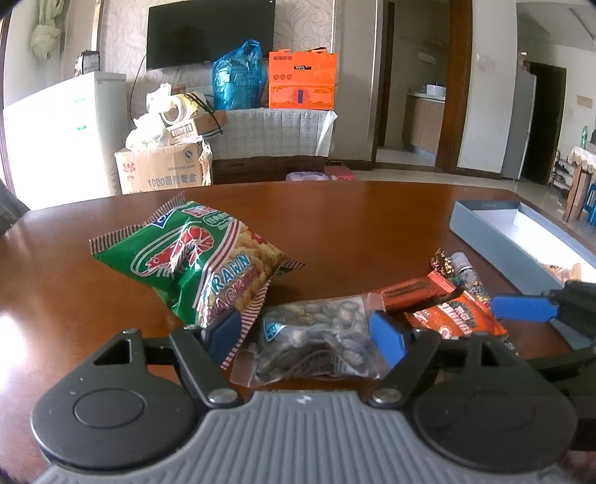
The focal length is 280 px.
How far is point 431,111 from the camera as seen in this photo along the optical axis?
8.987 feet

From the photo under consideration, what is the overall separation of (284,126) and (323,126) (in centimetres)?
24.8

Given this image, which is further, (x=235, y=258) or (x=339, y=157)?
(x=339, y=157)

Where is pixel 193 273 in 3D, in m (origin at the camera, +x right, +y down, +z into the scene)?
(-0.068, 0.016, 0.159)

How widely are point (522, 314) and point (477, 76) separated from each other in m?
3.04

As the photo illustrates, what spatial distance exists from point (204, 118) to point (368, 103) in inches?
55.37

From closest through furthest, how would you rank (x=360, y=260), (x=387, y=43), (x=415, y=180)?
(x=360, y=260), (x=415, y=180), (x=387, y=43)

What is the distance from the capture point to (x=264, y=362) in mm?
142

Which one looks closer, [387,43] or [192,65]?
[192,65]

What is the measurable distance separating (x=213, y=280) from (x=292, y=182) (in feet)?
1.13

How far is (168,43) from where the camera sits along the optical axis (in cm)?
138.9

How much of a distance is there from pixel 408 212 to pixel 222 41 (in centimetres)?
193.0

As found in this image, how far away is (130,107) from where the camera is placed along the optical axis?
1.60 meters

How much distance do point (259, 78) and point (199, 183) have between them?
80.8 centimetres

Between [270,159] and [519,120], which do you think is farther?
[519,120]

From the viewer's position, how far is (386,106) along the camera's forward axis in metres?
3.18

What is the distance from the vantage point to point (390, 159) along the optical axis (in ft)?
9.13

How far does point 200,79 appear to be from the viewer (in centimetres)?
165.8

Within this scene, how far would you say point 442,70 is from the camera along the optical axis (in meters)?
2.97

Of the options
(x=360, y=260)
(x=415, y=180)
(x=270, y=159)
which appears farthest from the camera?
(x=415, y=180)

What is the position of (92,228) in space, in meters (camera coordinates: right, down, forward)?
(-0.311, -0.028, 0.318)

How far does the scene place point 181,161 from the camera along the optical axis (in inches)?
48.51

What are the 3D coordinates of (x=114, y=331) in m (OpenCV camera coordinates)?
(-0.155, 0.070, 0.179)
